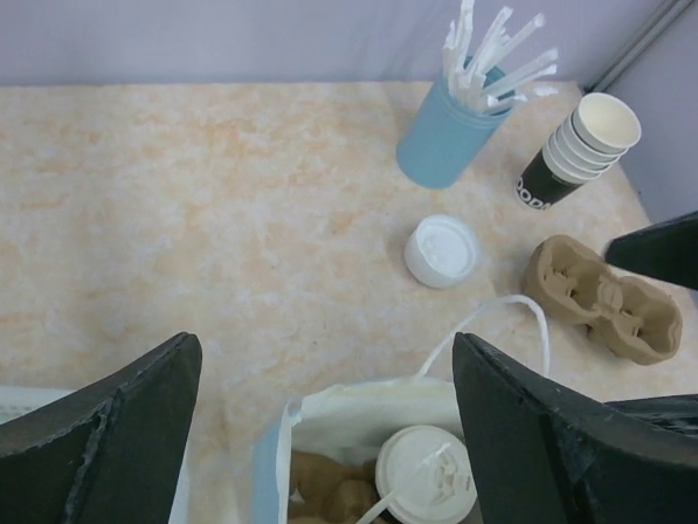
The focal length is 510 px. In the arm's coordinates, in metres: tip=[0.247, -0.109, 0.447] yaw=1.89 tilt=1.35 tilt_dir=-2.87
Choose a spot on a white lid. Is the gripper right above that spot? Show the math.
White lid: at (432, 505)
Spot straight below the gripper: (228, 484)
Gap right in the image ≈ 0.165 m
Gap up in the image ≈ -0.025 m
Image right, in the arm's axes = (cos(yaw), sin(yaw)) = (cos(1.89), sin(1.89)) = (-0.314, 0.949)
Image up, in the arm's axes = (-sin(yaw), cos(yaw)) = (-0.949, -0.314)
Move = gap right · image right + gap up · image up = 0.165 · (-0.314, 0.949) + (-0.025) · (-0.949, -0.314) = (-0.028, 0.164) m
Goal = tip + move = (0.247, -0.109) + (-0.028, 0.164) = (0.219, 0.055) m
Length of the move = √((-0.028)² + 0.164²) = 0.166 m
Lined up (within 0.02 m)? 0.166 ≥ 0.02, so no
